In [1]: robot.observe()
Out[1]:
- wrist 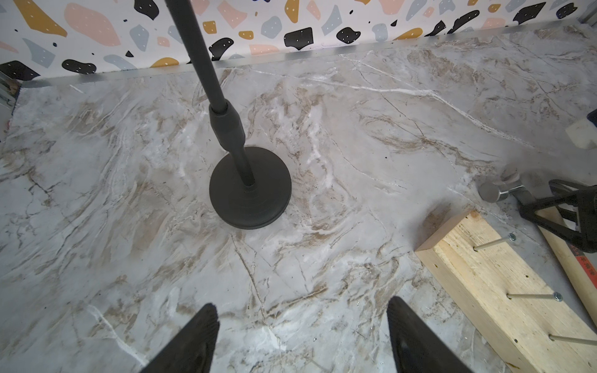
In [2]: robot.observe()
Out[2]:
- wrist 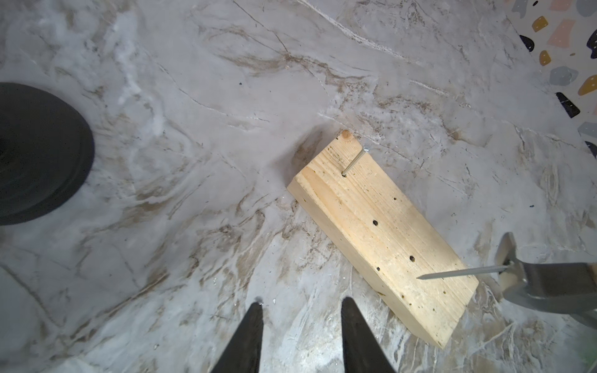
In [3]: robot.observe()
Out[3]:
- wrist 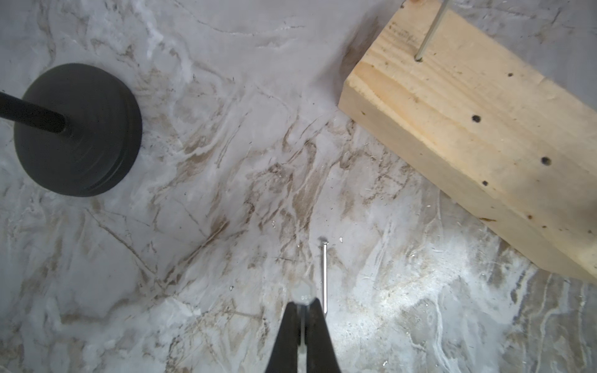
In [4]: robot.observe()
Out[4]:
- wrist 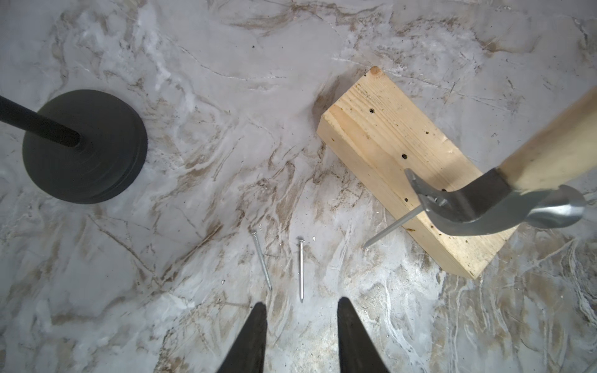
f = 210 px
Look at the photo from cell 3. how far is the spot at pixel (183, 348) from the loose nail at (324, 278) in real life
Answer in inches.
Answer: 5.4in
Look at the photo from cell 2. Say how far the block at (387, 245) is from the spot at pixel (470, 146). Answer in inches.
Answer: approx 8.9in
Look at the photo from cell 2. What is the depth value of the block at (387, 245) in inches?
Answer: Close to 7.7in.
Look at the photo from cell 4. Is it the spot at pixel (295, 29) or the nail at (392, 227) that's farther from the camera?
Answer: Looks like the spot at pixel (295, 29).
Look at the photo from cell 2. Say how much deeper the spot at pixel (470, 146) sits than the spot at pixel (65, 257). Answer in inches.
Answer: 5.1in, approximately.
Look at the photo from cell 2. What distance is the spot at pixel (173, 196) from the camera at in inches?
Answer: It's roughly 7.9in from the lens.
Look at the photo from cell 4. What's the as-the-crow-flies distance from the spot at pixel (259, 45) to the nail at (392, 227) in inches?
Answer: About 9.6in, straight-line.
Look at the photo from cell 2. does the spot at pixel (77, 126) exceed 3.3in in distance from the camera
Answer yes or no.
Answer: yes
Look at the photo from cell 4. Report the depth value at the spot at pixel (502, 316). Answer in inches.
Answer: Looks like 8.7in.
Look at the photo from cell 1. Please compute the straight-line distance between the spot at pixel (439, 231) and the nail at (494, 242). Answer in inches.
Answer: Around 2.1in, point to point.
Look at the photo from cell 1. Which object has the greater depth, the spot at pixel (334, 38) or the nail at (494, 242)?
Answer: The farther one is the spot at pixel (334, 38).
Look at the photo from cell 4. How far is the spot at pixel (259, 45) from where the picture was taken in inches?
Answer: 9.9in or so.
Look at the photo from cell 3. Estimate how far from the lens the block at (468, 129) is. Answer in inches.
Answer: The camera is 5.3in from the block at (468, 129).
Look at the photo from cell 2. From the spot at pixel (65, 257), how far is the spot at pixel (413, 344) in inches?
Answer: That's roughly 13.1in.
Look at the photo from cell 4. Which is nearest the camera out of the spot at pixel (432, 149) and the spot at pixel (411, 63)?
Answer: The spot at pixel (432, 149) is closer to the camera.
